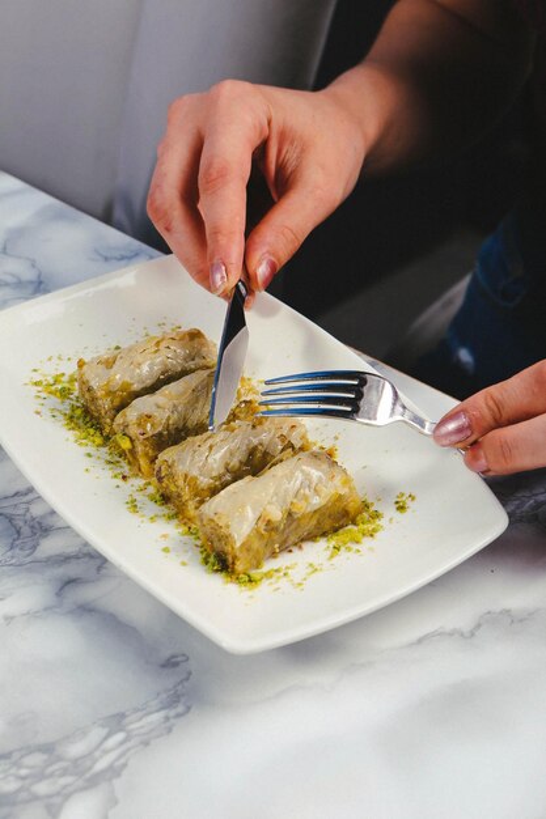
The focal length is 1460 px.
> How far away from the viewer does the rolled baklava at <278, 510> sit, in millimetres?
approximately 671 millimetres
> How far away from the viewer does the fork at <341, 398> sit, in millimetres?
approximately 715 millimetres
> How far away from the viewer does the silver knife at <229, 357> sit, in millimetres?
approximately 748 millimetres
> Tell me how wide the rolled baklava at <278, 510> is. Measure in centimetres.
approximately 3.6 centimetres
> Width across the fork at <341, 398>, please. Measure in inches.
approximately 0.9 inches
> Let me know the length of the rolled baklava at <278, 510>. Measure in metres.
approximately 0.075 metres
